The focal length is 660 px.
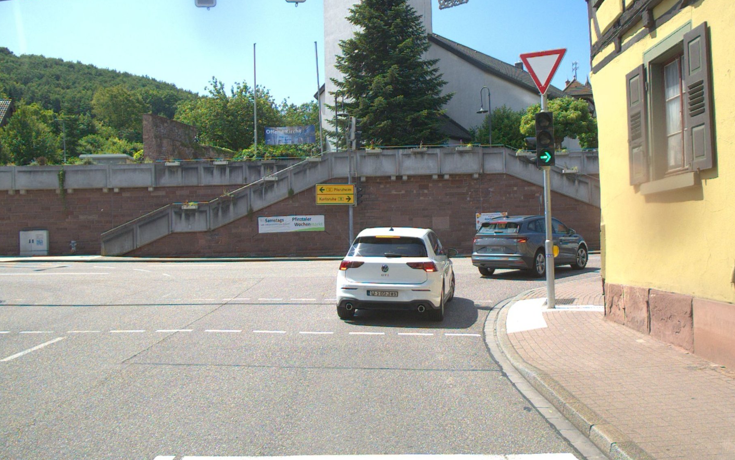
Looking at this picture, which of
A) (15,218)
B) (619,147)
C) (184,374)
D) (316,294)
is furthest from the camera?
(15,218)

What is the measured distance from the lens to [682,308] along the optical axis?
7.17 metres

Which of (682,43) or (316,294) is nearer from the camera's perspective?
(682,43)

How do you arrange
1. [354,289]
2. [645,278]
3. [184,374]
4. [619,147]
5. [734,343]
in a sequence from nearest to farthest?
[734,343], [184,374], [645,278], [619,147], [354,289]

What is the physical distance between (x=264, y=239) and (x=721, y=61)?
99.0 ft

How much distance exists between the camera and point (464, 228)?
35.1 m

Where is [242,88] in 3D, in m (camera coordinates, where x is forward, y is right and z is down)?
(56.71, -10.75, -11.54)

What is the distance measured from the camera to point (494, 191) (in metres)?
35.2

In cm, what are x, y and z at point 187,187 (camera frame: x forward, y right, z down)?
(3778, -1028, -232)

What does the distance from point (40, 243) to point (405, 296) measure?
108 feet

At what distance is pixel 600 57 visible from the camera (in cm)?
964

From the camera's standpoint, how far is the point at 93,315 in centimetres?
1148

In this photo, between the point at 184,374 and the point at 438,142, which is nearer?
the point at 184,374

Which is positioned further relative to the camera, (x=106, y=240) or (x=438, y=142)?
(x=438, y=142)

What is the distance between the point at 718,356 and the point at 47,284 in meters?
17.1

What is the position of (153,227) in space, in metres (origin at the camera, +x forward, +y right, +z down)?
(35.00, -11.29, -0.14)

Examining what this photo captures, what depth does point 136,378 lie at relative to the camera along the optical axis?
6680 mm

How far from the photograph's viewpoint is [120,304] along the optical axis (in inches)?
516

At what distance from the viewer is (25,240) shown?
122ft

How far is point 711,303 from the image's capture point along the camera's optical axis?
6.57 m

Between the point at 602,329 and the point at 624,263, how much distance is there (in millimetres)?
930

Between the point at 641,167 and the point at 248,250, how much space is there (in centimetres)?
2872

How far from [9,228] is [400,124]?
23.0 m
